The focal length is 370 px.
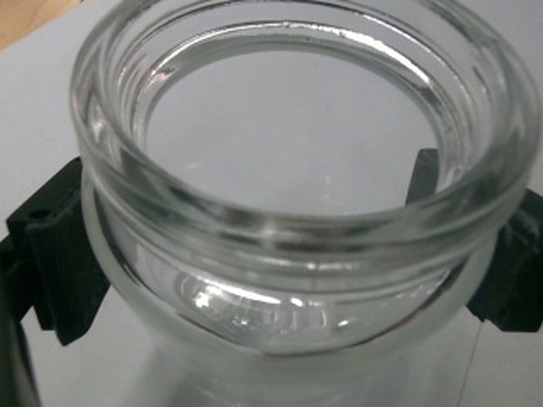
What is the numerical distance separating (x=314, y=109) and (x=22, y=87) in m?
0.169

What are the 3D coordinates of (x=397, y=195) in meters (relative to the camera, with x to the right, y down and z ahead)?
(0.058, -0.003, 0.172)

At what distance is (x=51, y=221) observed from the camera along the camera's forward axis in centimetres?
7.0

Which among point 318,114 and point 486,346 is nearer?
point 486,346

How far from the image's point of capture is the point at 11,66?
21.5 centimetres

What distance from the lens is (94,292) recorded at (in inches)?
3.27

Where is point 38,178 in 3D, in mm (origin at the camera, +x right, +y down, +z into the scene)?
(-112, -12, 170)

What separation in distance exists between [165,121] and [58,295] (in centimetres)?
13.7

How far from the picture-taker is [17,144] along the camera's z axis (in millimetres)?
181

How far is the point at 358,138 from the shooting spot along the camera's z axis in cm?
19.0

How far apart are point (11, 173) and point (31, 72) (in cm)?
7.9

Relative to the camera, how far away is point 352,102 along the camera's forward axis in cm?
20.4

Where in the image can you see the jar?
(297, 211)

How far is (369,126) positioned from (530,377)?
0.409 ft

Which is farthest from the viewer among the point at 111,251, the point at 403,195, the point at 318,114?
the point at 318,114

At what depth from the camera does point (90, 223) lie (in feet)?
0.261

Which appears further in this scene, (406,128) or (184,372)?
(406,128)

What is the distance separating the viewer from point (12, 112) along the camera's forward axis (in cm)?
19.4
